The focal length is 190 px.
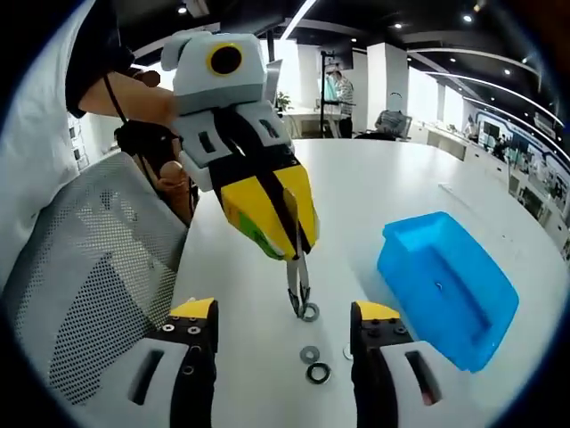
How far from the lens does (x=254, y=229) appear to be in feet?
0.298

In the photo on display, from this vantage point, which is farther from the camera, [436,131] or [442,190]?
[436,131]

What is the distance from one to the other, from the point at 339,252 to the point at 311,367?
135 millimetres

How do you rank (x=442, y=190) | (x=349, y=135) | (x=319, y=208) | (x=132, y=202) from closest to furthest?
1. (x=132, y=202)
2. (x=319, y=208)
3. (x=442, y=190)
4. (x=349, y=135)

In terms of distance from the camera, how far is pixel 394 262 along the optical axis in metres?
0.156

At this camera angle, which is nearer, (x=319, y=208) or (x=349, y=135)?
(x=319, y=208)

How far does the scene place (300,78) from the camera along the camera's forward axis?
10.621 feet

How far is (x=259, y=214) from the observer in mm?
89

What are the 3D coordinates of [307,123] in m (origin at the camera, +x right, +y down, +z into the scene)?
(0.323, -1.423, 2.571)

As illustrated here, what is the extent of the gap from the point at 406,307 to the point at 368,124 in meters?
4.662

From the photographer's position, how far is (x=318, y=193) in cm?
33.1

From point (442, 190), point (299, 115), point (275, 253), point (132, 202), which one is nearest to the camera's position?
point (275, 253)

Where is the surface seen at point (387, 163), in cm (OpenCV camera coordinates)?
(29.8, -16.0, 47.9)

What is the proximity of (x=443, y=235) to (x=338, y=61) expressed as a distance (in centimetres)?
193.8

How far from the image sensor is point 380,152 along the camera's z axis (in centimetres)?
58.6

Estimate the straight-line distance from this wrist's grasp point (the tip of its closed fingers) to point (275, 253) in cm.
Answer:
5.8

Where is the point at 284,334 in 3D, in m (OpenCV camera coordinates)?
(-0.001, 0.098, 0.137)

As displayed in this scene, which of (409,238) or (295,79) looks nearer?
(409,238)

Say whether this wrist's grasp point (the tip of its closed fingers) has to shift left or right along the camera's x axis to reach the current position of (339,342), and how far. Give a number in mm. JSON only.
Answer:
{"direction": "right", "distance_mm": 40}

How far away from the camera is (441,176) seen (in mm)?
422

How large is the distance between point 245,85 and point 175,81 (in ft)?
0.182

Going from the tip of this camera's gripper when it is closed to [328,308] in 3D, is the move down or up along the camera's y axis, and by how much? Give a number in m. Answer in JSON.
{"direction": "down", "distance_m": 0.021}

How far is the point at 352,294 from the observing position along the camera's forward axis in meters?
0.166

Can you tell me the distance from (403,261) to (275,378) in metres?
0.145

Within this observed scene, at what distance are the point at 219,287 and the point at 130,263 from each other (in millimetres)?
111

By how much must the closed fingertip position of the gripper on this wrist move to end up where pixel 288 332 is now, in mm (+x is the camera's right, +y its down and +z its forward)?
(-2, 35, 14)

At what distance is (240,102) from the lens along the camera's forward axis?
0.130 meters
